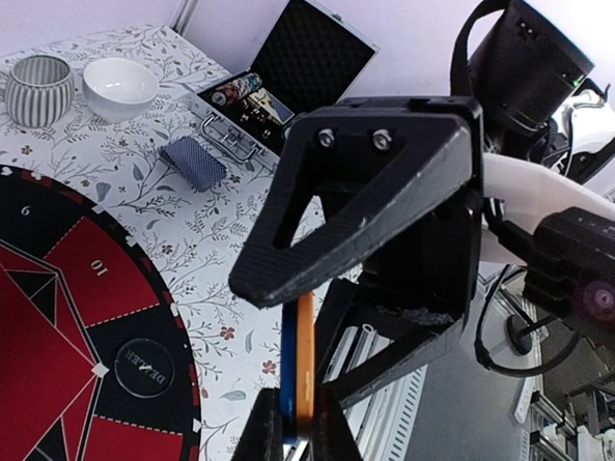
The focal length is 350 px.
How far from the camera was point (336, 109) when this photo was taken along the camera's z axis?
13.4 centimetres

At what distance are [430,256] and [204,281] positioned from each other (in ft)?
1.061

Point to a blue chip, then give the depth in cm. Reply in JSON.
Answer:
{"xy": [288, 363], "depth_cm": 8.0}

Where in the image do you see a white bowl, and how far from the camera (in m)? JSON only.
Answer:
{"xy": [119, 86], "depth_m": 0.464}

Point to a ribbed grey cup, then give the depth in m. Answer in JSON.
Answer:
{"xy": [34, 88], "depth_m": 0.316}

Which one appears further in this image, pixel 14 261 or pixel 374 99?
pixel 14 261

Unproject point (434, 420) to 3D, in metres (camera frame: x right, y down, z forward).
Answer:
(0.197, 0.293, 0.471)

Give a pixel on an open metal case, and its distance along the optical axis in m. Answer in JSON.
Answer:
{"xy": [309, 57], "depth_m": 0.642}

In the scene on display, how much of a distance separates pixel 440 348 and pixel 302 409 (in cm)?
8.4

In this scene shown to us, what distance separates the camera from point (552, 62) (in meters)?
0.126

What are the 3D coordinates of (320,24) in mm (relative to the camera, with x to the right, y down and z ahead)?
(28, -392, 594)

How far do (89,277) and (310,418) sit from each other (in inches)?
13.28

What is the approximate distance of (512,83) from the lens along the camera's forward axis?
5.67 inches

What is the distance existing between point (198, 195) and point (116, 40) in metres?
0.419

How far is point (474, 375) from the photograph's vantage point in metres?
0.587

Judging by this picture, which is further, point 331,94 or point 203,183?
point 331,94

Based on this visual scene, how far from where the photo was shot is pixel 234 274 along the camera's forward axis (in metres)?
0.092

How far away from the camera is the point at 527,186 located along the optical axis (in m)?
0.120

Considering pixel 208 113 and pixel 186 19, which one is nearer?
pixel 208 113

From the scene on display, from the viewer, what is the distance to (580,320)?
0.324ft

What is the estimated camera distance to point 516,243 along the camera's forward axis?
0.129 meters
